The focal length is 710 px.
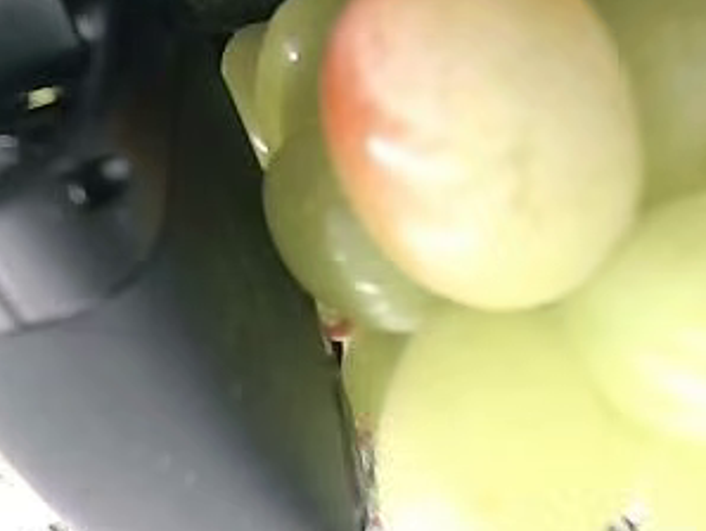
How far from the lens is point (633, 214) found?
0.058 meters

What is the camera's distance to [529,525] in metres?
0.061

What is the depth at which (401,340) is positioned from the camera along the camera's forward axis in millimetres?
79

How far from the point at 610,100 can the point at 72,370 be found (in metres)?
0.046

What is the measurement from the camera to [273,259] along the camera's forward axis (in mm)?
72

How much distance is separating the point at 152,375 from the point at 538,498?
0.111 ft

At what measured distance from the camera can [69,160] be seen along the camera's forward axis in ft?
0.155

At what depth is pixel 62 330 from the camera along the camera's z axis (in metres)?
0.053

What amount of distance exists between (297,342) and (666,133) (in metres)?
0.041

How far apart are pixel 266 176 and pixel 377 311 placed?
18 mm

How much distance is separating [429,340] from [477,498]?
0.049 ft

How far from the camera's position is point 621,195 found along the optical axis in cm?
5.5

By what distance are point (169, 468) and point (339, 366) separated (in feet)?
0.099

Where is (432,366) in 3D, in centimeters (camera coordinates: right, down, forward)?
(0.7, 0.9, 6.7)

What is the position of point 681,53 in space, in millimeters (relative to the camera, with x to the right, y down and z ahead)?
(28, -18, 62)

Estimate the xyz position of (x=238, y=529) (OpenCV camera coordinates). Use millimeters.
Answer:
(-12, 28, 75)

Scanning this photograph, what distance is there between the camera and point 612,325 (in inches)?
2.33

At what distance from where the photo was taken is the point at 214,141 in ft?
0.208
